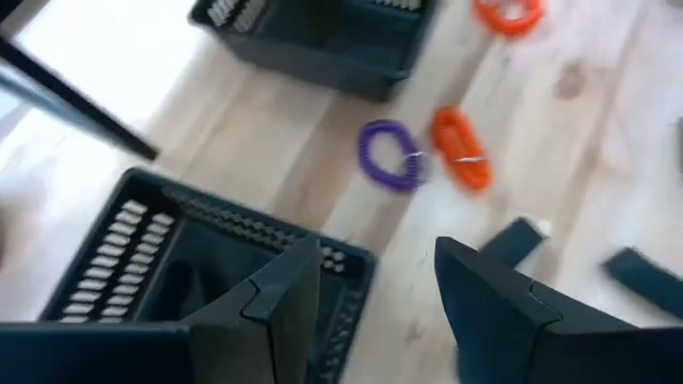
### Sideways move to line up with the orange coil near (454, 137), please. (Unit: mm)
right: 67 mm

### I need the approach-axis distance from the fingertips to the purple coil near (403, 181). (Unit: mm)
approximately 125 mm

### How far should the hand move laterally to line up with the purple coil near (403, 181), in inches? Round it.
right: 1 in

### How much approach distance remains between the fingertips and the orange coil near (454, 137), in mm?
approximately 146 mm

